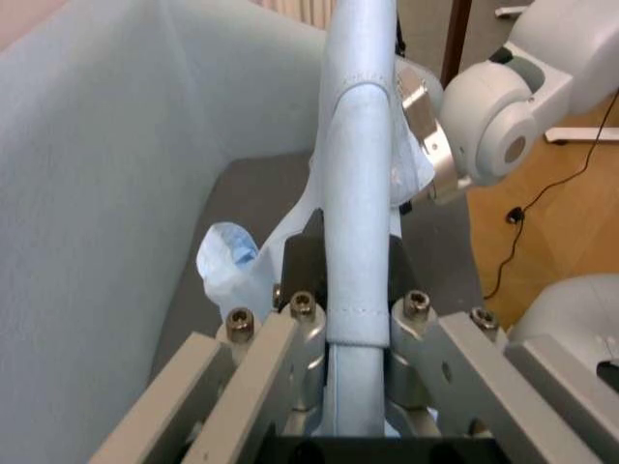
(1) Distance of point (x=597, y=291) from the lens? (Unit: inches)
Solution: 27.5 inches
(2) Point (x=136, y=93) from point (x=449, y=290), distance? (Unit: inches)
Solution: 24.5 inches
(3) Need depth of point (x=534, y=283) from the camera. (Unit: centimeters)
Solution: 98.6 centimeters
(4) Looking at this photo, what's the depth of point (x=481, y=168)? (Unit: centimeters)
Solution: 34.2 centimeters
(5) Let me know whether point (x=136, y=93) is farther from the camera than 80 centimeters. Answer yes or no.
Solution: no
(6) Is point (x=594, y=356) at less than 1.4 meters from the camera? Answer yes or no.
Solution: yes
